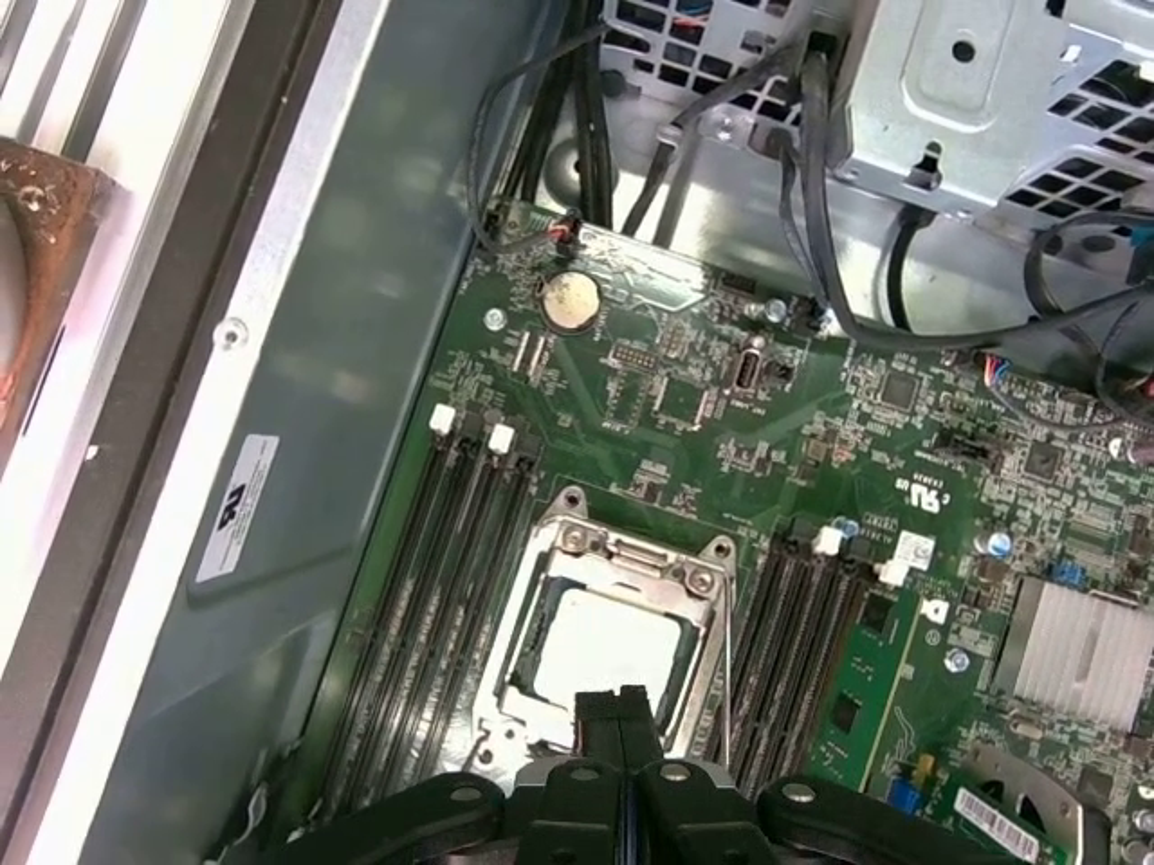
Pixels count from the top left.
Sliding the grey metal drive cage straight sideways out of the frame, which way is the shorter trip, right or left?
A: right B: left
A
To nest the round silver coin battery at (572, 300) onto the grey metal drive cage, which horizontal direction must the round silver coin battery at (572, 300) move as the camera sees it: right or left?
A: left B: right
B
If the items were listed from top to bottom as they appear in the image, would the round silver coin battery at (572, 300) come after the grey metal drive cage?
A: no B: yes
B
